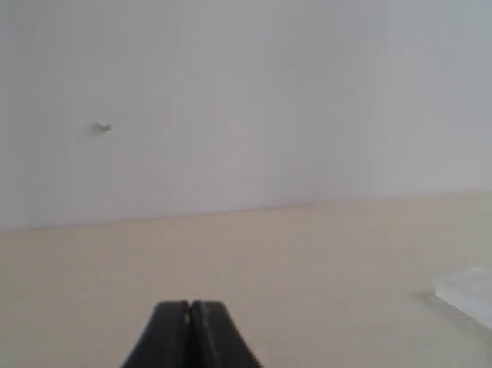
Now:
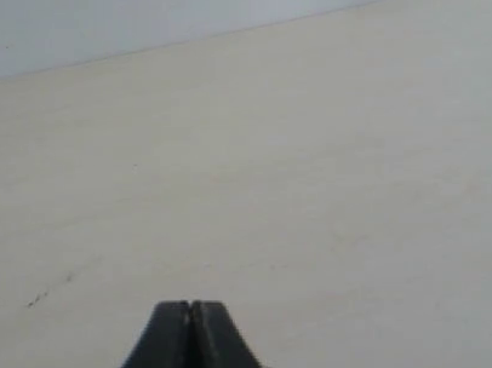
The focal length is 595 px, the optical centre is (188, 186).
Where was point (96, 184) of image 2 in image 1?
[24, 364]
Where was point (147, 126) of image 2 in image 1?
[82, 306]
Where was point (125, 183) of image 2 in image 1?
[53, 366]
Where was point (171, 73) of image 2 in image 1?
[111, 252]
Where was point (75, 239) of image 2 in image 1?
out of view
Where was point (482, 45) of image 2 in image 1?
[390, 258]
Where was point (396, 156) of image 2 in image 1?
[313, 361]
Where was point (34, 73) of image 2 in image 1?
out of view
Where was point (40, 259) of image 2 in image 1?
out of view
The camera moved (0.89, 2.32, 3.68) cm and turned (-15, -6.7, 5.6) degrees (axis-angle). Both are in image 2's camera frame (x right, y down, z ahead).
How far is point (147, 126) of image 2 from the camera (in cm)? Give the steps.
Match in image 1: (82, 306)
Lens distortion: small
With the camera's turn undone = (82, 306) rotated by (15, 6.7, -5.6) degrees = (159, 154)
Shift in y = 154 − 126 = 28 px
Pixels from centre = 154 − 186 = -32 px
Depth = (focal length × move down − pixels from centre × move ahead) / shift = (595 × 2.32 − (-32) × 3.68) / 28 = (1380.4 − (-117.76)) / 28 = 1498.16 / 28 = 53.5 cm
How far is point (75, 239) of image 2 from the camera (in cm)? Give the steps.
Match in image 1: out of view, so can't triangulate
Estimated depth ≈ 42.1 cm
